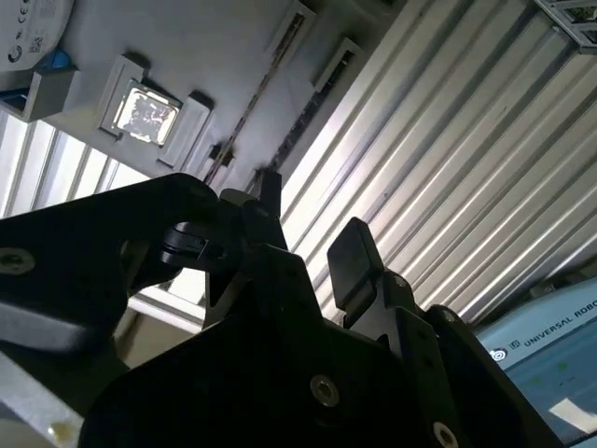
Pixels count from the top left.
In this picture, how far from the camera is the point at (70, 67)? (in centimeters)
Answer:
Close to 23.6 centimeters.
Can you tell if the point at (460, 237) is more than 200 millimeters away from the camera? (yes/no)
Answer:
yes
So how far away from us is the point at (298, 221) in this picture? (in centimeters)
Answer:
Roughly 30.7 centimeters.
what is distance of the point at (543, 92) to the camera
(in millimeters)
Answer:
That's 260 millimeters.
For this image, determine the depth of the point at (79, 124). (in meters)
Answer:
That's 0.258 meters.
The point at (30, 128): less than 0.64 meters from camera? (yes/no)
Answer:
yes
